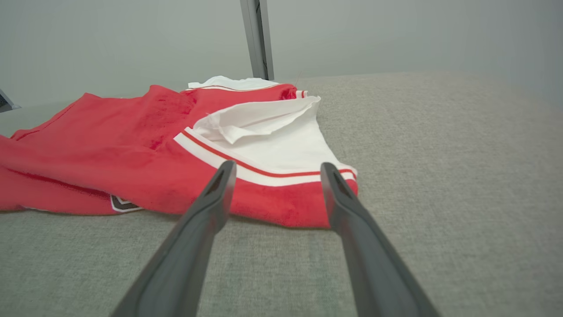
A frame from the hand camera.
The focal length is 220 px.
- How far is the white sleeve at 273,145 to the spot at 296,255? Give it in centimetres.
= 9.3
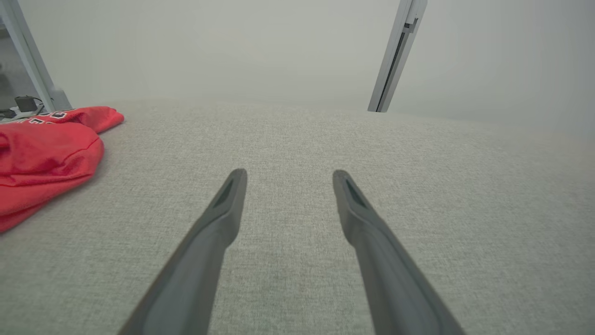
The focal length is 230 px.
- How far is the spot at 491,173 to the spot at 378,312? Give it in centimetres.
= 28.8
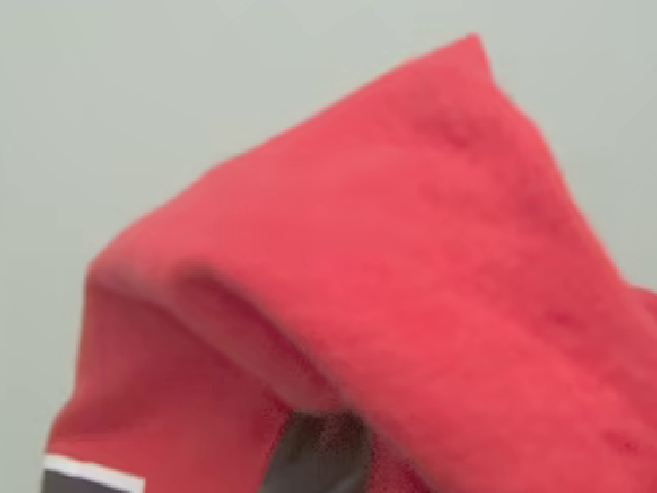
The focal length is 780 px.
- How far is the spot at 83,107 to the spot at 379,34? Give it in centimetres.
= 20.0
